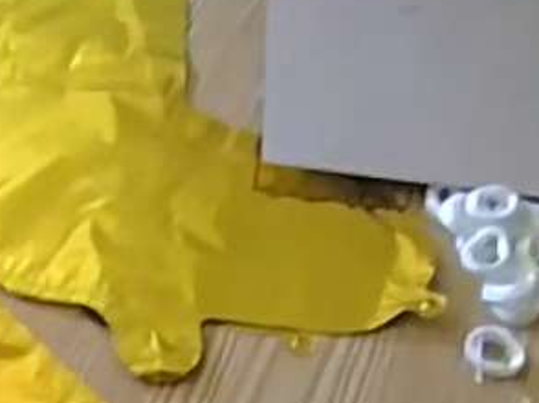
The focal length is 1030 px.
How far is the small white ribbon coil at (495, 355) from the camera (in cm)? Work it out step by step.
Edges: (462, 352), (527, 352)
Physical span ≈ 3.1 cm
Apparent span = 527 - 462 = 65 px
Distance from the camera = focal length * physical span / apparent span = 1030 * 3.1 / 65 = 49.1 cm
